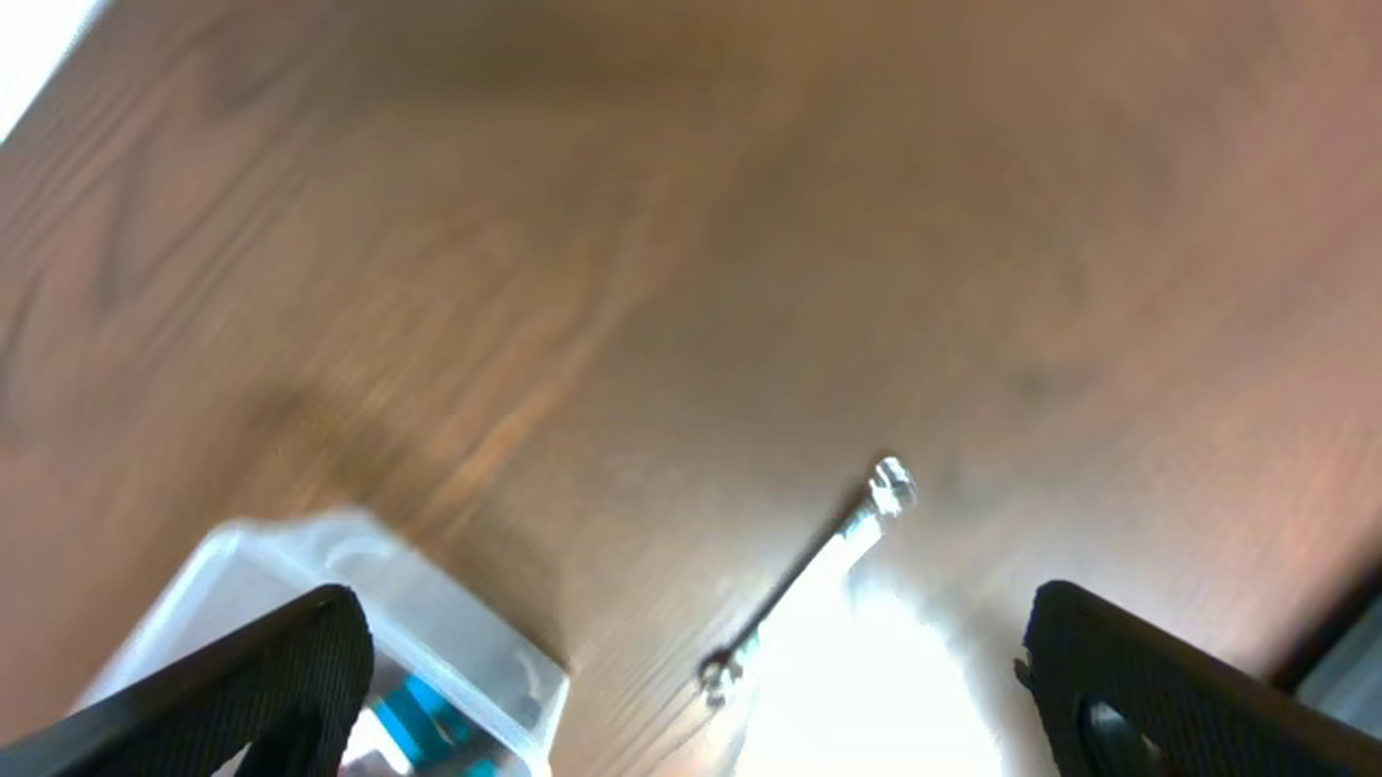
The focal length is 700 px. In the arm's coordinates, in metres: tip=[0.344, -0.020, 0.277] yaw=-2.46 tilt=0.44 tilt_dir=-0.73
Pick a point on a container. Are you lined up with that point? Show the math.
Container: at (482, 648)
Where the gripper would land: (726, 453)
Offset right in the picture: about -0.129 m
Offset up in the picture: about -0.103 m
Picture right, in the arm's axes = (cos(yaw), sin(yaw)) = (cos(-2.46), sin(-2.46)) = (-0.777, -0.630)
Picture up, in the arm's axes = (-sin(yaw), cos(yaw)) = (0.630, -0.777)
Move = offset right * picture right + offset up * picture up = -0.129 * (-0.777, -0.630) + (-0.103) * (0.630, -0.777) = (0.035, 0.161) m
Goal = tip + move = (0.344, -0.020) + (0.035, 0.161) = (0.379, 0.141) m
Length of the move = sqrt(0.035^2 + 0.161^2) = 0.165 m
Lined up (within 0.02 m)? 0.165 >= 0.02, so no
